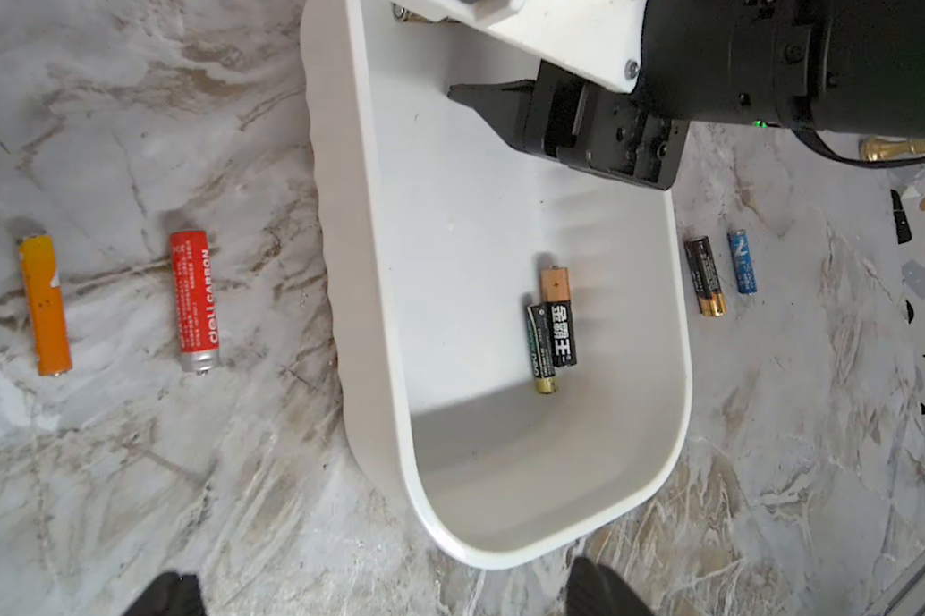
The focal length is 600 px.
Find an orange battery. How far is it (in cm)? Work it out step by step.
Position in the image: (37, 251)
Edge pixels: (34, 236), (56, 374)
Span in the image = sqrt((56 - 34)**2 + (374 - 236)**2) = 140 px
Actual span ~ 4.3 cm
Distance from the camera = focal length * actual span / span in the image = 600 * 4.3 / 140 = 18.4 cm
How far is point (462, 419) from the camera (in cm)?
28.9
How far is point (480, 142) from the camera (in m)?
0.310
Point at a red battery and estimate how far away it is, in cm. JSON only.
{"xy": [192, 270], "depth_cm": 21.9}
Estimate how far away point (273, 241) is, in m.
0.249
